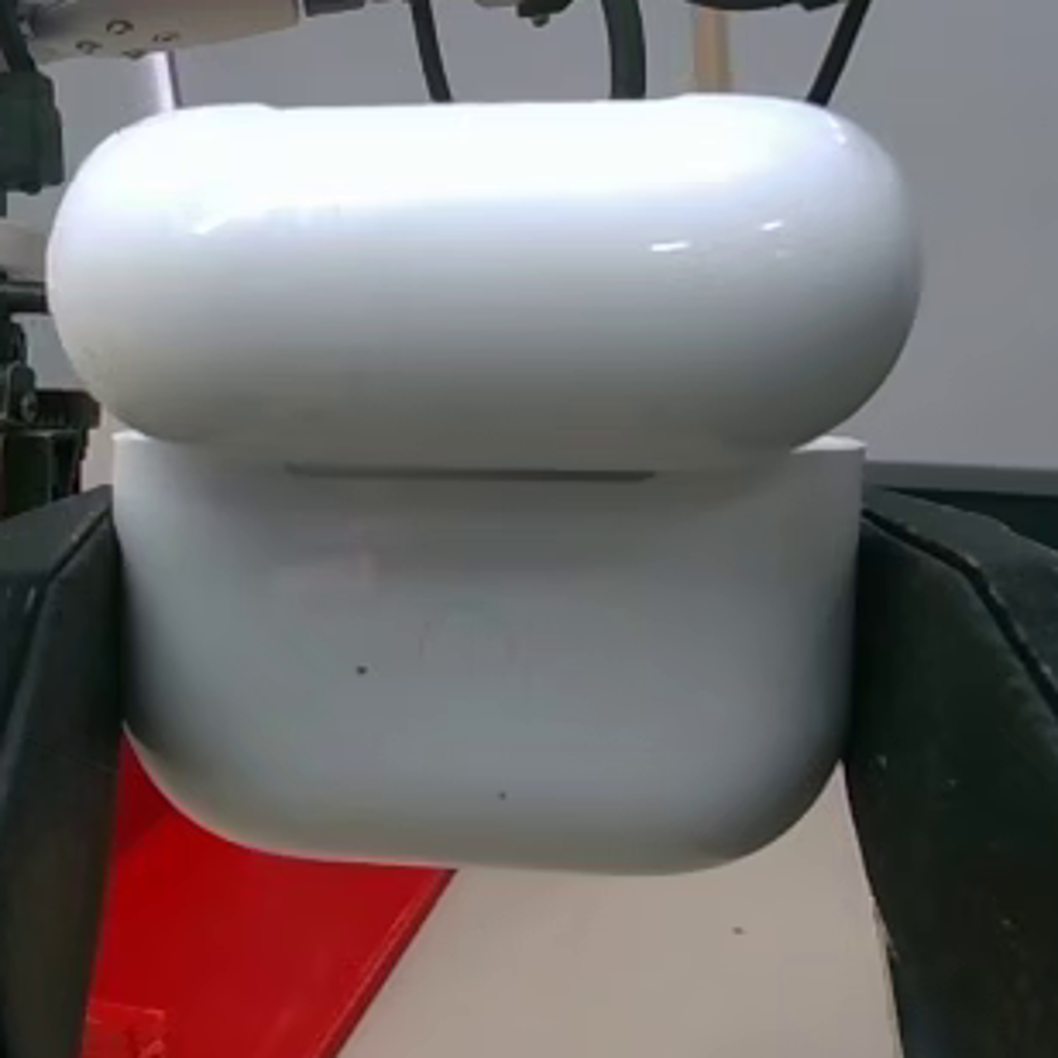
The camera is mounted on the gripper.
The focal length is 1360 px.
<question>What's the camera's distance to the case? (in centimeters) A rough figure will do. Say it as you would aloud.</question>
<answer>nine centimetres</answer>
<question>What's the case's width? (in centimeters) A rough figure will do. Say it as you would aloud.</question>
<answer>five centimetres</answer>
